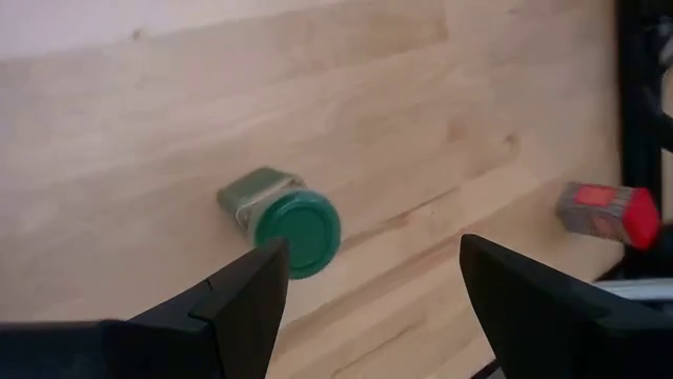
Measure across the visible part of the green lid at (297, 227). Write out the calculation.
Physical size ≈ 4.1 cm
Endpoints: (271, 203), (331, 258)
Size in the image = √((331 - 271)² + (258 - 203)²) = 81 px
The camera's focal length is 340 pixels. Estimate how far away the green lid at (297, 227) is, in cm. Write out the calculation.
Depth = focal length · physical size / size in the image = 340 · 4.1 / 81 = 17.2 cm
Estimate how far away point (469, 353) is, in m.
0.396
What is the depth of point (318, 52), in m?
0.265
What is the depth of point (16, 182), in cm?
19.6
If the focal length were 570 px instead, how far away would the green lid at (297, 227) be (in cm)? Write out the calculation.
Depth = focal length · physical size / size in the image = 570 · 4.1 / 81 = 28.9 cm
